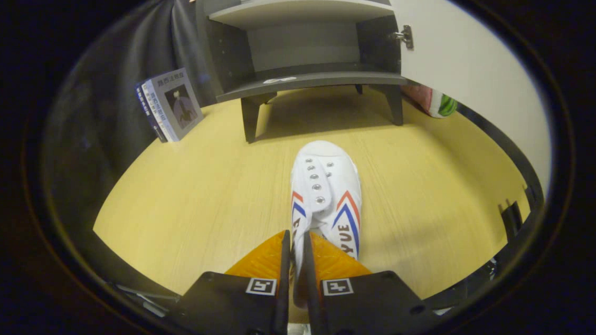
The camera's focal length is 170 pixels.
spatial distance the grey shoe cabinet near x=304, y=44 to the wooden tabletop near x=198, y=197: 53.7 cm
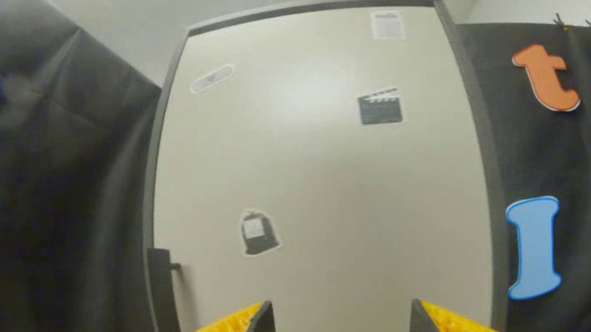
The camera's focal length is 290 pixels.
spatial distance the shoe cabinet door near x=322, y=212 to the spot at pixel x=313, y=93: 14.0 cm
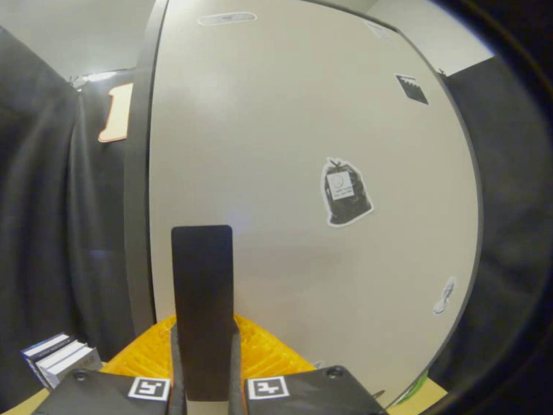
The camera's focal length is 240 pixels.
spatial distance the spot at pixel x=248, y=270 to the bag-shaped sticker near x=345, y=192: 8.9 cm
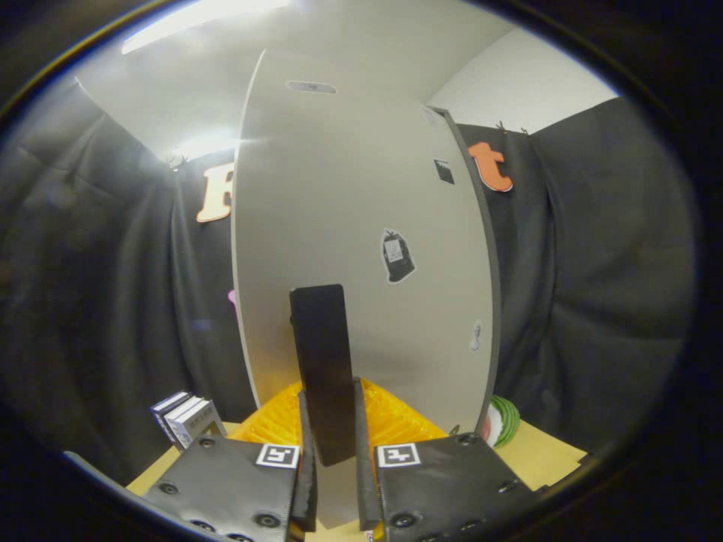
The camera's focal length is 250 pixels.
spatial distance the spot at pixel x=223, y=388 to the spot at pixel x=533, y=172: 159.5 cm
